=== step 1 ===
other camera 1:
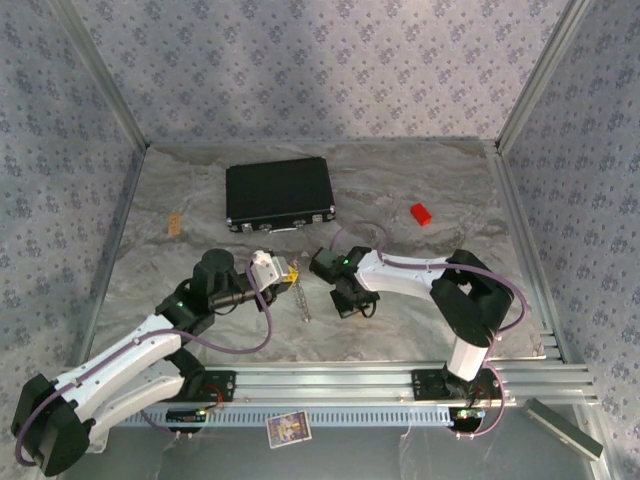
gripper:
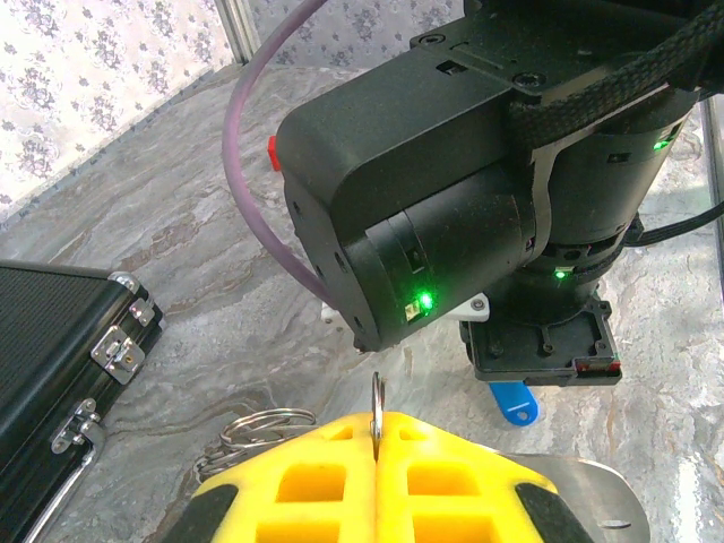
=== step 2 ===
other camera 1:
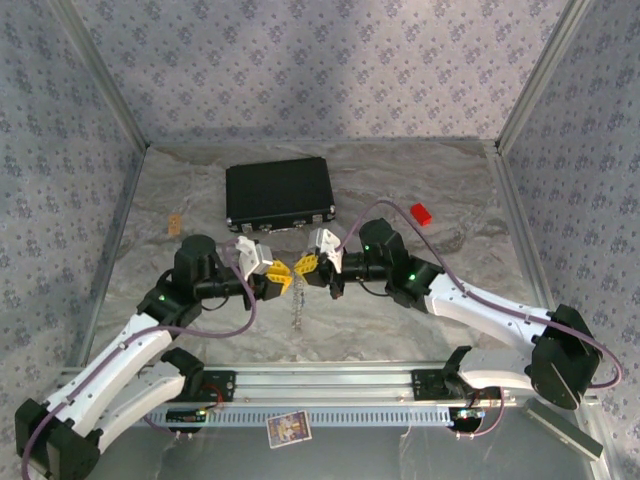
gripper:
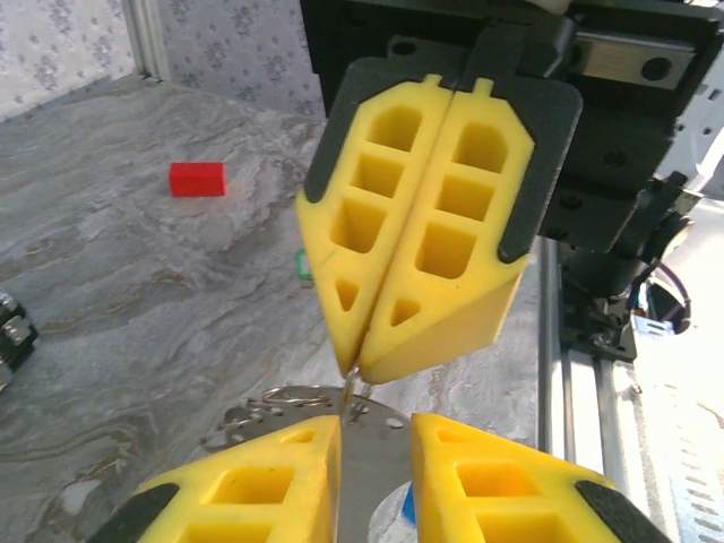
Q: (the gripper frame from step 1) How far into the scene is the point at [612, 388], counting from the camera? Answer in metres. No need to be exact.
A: 0.28 metres
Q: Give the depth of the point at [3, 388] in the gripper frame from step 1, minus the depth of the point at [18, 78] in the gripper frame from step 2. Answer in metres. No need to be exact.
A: -0.34 metres
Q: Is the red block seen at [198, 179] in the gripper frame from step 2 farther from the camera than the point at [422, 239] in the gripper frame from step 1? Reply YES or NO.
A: YES
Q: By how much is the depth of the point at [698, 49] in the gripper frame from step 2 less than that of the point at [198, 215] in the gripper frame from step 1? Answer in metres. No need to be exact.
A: 0.37 metres
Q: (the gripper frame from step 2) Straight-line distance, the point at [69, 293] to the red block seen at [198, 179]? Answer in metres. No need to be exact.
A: 0.19 metres
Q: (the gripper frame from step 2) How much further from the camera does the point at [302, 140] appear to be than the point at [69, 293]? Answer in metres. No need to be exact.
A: 0.26 metres
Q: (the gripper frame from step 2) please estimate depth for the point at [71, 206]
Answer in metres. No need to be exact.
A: 0.48 metres
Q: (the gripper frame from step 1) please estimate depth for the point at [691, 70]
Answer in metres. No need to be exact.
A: 0.10 metres
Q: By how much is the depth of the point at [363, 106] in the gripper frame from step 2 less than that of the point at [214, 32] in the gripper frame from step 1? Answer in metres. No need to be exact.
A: 0.68 metres
